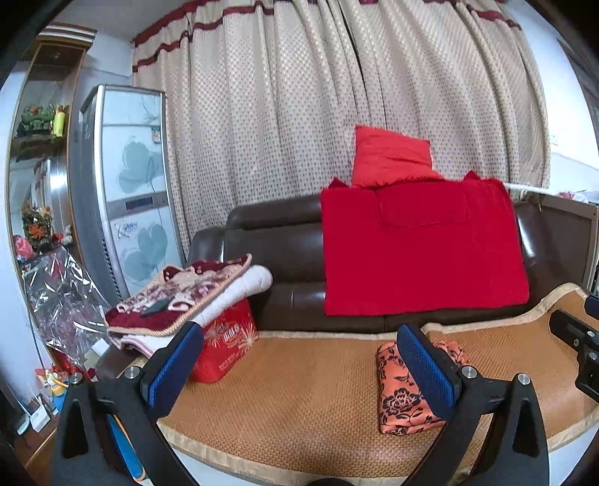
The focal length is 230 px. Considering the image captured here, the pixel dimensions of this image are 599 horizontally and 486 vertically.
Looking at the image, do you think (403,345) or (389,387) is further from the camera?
(389,387)

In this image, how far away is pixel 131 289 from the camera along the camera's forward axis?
930mm

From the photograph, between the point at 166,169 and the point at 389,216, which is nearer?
the point at 389,216

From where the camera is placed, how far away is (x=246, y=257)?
0.820 meters

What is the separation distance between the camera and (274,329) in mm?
841

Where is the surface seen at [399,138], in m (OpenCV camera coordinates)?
(0.502, -0.583, 0.968)

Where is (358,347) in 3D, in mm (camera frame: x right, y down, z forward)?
(182, 282, 648)

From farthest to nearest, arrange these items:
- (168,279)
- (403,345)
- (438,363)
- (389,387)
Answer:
(168,279) > (389,387) > (403,345) > (438,363)

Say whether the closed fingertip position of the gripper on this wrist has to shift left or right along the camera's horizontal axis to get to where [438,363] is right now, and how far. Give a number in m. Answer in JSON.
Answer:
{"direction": "right", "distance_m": 0.057}

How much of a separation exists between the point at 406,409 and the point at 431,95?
4.540ft

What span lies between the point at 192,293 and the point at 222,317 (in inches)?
5.15

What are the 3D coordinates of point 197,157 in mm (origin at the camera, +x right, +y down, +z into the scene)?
(-591, -566, 1159)

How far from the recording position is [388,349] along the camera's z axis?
1.757 ft

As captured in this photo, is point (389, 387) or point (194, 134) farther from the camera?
point (194, 134)

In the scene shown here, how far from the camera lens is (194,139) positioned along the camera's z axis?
3.686ft

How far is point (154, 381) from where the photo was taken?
2.58 inches

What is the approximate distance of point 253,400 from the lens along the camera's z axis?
0.492 m

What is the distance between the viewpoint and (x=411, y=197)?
810mm

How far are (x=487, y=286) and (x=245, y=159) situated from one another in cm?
126.4

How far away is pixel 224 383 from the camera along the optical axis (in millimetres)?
557

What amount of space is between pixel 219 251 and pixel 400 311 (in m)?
0.869

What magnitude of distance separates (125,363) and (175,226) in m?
0.898

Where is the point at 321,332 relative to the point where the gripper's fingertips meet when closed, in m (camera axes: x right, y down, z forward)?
(0.082, 0.245, 0.673)

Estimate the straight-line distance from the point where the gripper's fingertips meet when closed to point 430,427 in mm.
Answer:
453

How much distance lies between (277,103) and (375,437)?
4.461 feet

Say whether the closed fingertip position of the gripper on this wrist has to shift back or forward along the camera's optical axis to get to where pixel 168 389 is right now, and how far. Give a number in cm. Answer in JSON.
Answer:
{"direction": "back", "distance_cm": 5.9}

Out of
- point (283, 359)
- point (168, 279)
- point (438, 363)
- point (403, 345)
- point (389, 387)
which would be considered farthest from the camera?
point (168, 279)
